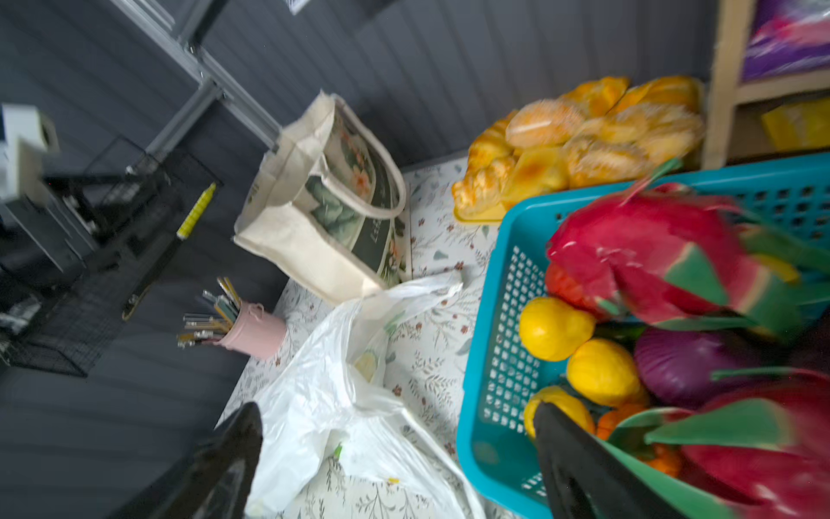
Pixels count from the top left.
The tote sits 33.1 centimetres from the gripper's fingertips.
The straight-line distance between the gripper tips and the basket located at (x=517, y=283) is 25.5 centimetres.
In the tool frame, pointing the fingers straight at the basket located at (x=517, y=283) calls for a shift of 12.9 centimetres right and 8.2 centimetres down.
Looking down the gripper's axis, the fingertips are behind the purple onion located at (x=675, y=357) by 10.0 centimetres.
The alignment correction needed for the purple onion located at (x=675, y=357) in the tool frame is 21.2 centimetres right and 7.9 centimetres down.
